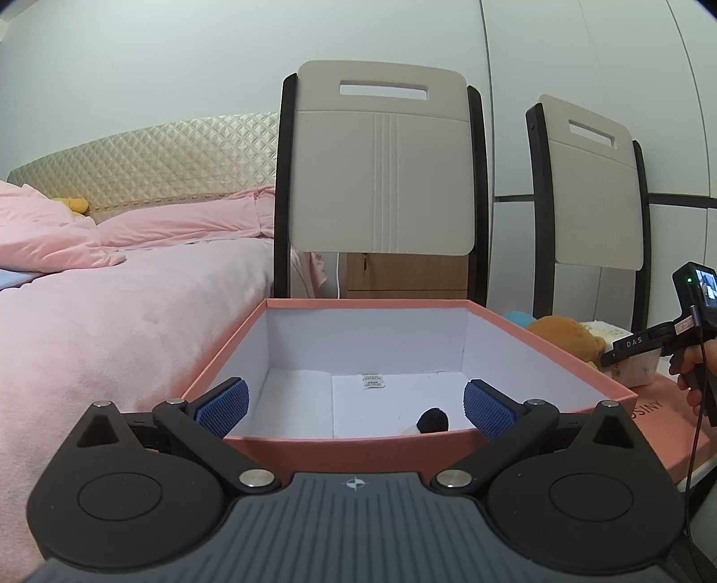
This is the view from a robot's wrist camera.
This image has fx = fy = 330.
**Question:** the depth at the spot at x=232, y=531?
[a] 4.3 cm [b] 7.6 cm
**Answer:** a

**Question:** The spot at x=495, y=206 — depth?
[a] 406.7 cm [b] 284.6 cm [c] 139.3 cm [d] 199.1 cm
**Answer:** c

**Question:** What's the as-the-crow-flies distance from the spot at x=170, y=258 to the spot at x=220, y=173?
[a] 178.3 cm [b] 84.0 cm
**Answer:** b

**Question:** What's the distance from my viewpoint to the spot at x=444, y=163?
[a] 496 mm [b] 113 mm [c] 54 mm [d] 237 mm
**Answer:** a

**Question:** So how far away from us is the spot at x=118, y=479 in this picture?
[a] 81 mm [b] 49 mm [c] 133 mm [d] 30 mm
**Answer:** b

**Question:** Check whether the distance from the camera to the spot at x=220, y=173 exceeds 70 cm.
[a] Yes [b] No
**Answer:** a

